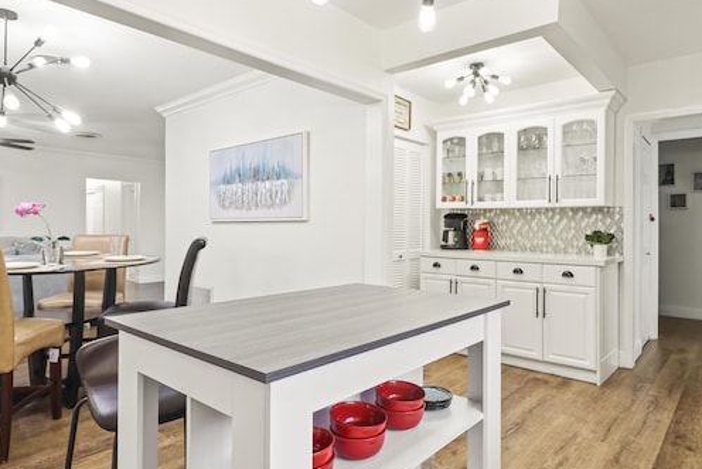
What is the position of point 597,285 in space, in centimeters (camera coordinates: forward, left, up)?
(338, -179, -37)

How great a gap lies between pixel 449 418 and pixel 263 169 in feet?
10.3

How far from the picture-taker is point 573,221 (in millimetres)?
4118

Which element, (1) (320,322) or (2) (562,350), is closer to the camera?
(1) (320,322)

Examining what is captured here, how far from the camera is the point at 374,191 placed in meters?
3.16

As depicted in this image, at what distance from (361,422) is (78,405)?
33.1 inches

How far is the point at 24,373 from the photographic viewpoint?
3555mm

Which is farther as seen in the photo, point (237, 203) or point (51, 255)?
point (237, 203)

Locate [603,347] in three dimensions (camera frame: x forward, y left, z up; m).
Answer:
(3.49, -1.90, -0.85)

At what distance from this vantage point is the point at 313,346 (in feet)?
3.22

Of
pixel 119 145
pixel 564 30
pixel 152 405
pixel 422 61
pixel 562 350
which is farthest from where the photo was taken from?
pixel 119 145

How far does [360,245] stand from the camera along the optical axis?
10.9 feet

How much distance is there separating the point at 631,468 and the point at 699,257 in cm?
456

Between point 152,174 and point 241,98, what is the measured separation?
5.39 meters

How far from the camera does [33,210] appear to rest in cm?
349

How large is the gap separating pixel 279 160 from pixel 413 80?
1338 mm

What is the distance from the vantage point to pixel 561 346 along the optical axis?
3515 millimetres

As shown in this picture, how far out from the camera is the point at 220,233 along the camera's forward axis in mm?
4629

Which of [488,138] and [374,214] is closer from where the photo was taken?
[374,214]

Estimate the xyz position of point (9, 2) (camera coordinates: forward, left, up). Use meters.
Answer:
(2.91, 2.01, 1.36)

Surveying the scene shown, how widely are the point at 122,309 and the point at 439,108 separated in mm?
3440

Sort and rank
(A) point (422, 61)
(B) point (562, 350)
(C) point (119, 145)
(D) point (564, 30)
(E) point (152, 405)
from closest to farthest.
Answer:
(E) point (152, 405) → (D) point (564, 30) → (A) point (422, 61) → (B) point (562, 350) → (C) point (119, 145)

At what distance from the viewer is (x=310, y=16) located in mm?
2608
